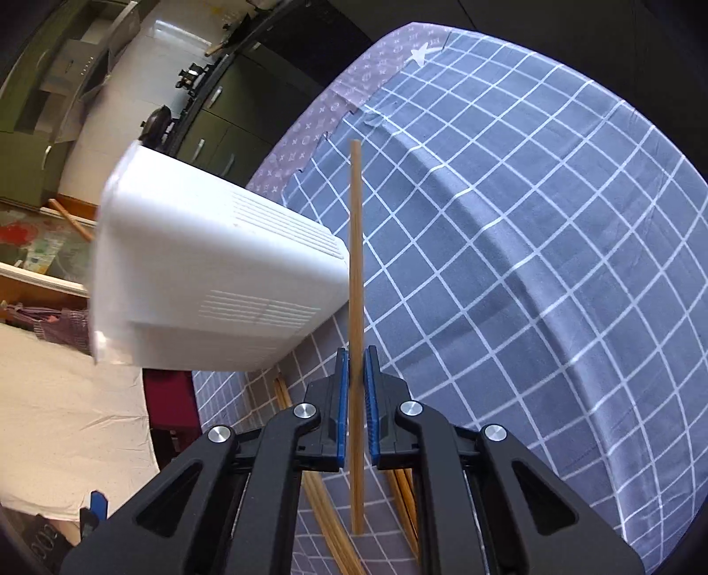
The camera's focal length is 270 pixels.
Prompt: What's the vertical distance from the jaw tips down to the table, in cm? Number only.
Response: 4.0

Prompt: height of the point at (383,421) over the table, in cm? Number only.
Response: 7.1

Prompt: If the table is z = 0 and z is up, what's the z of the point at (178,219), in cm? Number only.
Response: 12.5

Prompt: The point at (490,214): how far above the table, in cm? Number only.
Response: 0.0

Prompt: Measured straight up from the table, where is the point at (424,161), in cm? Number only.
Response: 0.0

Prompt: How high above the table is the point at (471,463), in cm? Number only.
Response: 6.5

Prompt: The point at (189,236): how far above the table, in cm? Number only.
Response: 11.9

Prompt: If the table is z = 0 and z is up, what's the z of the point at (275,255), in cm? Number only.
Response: 7.4

